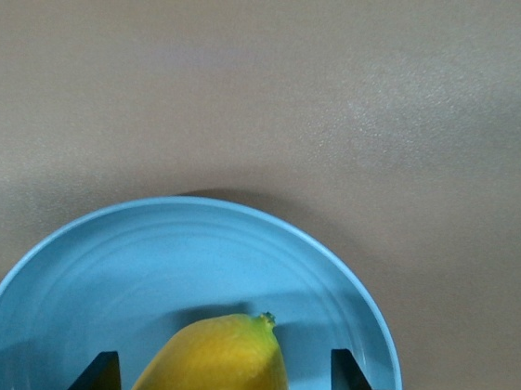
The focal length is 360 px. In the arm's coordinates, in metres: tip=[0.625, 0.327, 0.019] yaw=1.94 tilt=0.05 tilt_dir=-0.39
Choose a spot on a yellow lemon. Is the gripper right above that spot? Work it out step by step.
Yellow lemon: at (211, 386)
Going straight down, the gripper lands at: (226, 355)
Offset right in the image ≈ -0.004 m
Offset up in the image ≈ 0.005 m, ignoring height (the point only appears below the landing spot because of the viewpoint)
Image right, in the arm's axes = (cos(yaw), sin(yaw)) = (cos(1.94), sin(1.94)) = (-0.361, 0.933)
Image up, in the arm's axes = (-sin(yaw), cos(yaw)) = (-0.933, -0.361)
Move = offset right * image right + offset up * image up = -0.004 * (-0.361, 0.933) + 0.005 * (-0.933, -0.361) = (-0.003, -0.006) m
Goal = tip + move = (0.625, 0.327) + (-0.003, -0.006) = (0.622, 0.321) m
Distance to move = sqrt((-0.003)^2 + (-0.006)^2) = 0.007 m
Lined up (within 0.02 m)? 0.007 < 0.02, so yes
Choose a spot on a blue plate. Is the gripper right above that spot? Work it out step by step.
Blue plate: at (136, 269)
Going straight down, the gripper lands at: (226, 355)
Offset right in the image ≈ -0.045 m
Offset up in the image ≈ 0.037 m
Image right, in the arm's axes = (cos(yaw), sin(yaw)) = (cos(1.94), sin(1.94)) = (-0.361, 0.933)
Image up, in the arm's axes = (-sin(yaw), cos(yaw)) = (-0.933, -0.361)
Move = offset right * image right + offset up * image up = -0.045 * (-0.361, 0.933) + 0.037 * (-0.933, -0.361) = (-0.018, -0.055) m
Goal = tip + move = (0.625, 0.327) + (-0.018, -0.055) = (0.607, 0.272) m
Distance to move = sqrt((-0.018)^2 + (-0.055)^2) = 0.058 m
Lined up (within 0.02 m)? 0.058 >= 0.02, so no
